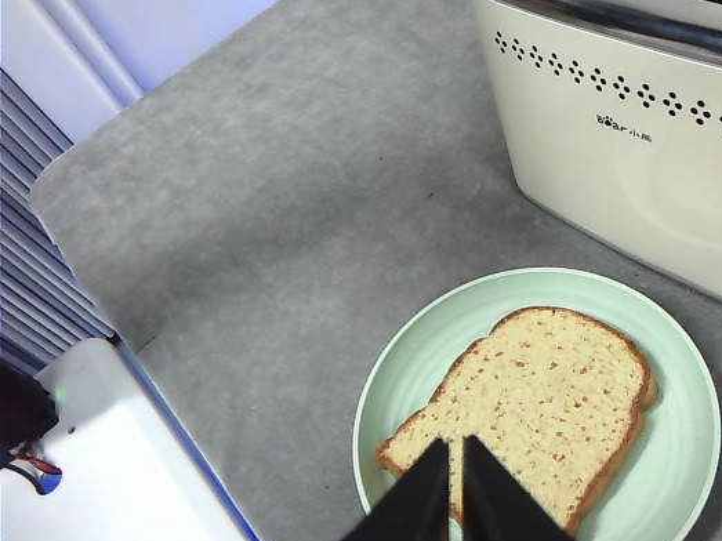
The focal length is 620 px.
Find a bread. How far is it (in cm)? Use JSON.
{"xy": [554, 389], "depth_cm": 35.1}
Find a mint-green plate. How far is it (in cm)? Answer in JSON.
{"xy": [652, 504], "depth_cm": 31.8}
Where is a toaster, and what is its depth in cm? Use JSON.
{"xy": [695, 117], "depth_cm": 27.1}
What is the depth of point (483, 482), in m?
0.099
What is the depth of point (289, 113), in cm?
61.3
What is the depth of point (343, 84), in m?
0.616
